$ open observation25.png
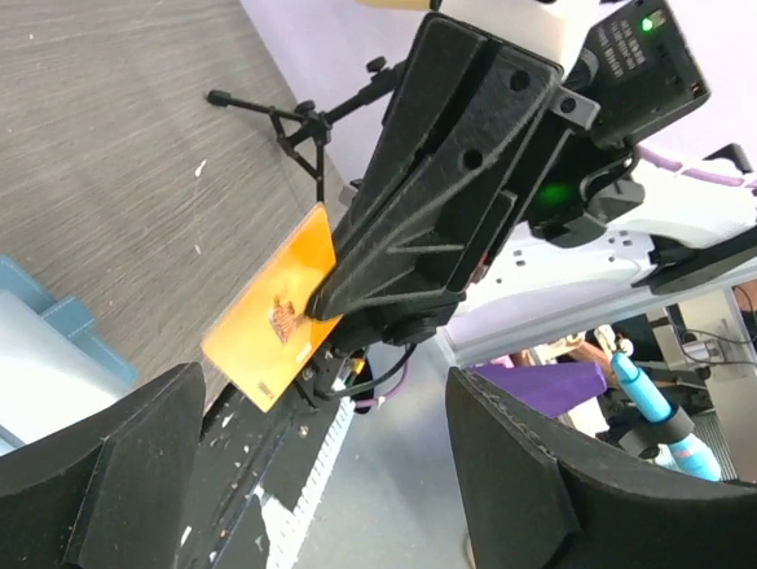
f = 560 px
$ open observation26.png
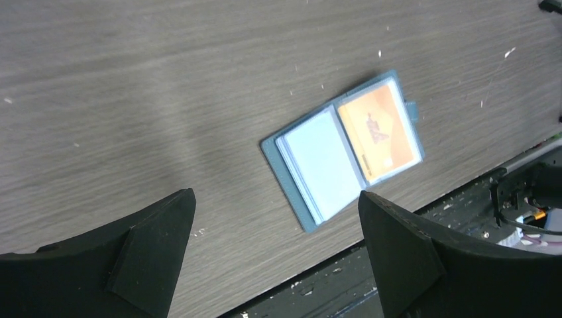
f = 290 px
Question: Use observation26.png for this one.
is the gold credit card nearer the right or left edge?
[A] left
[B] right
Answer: [B]

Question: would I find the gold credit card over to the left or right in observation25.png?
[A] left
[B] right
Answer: [A]

